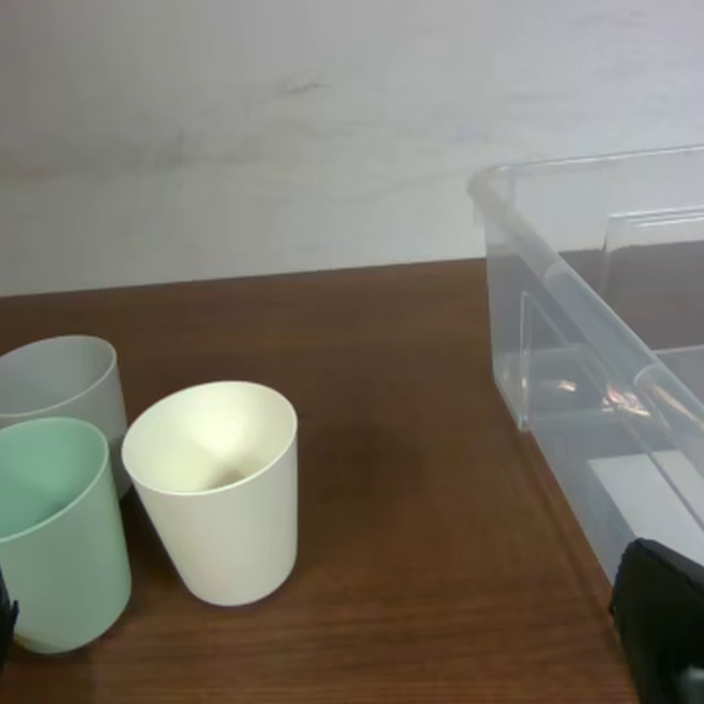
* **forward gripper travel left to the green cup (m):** 0.17
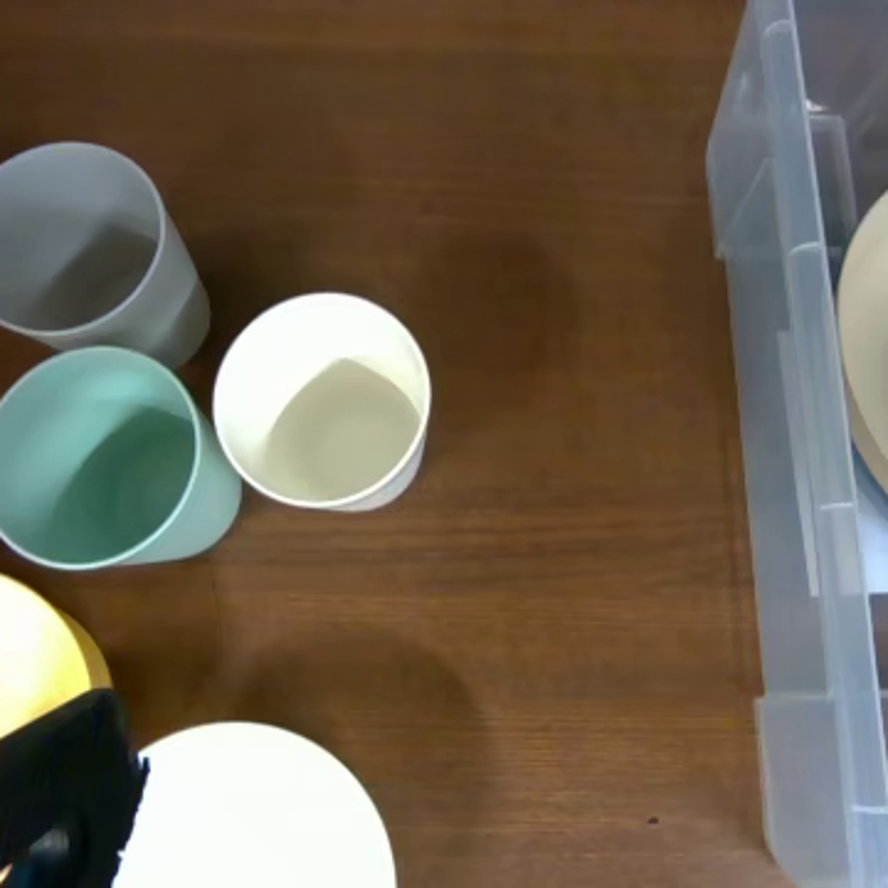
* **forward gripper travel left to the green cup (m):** 0.23
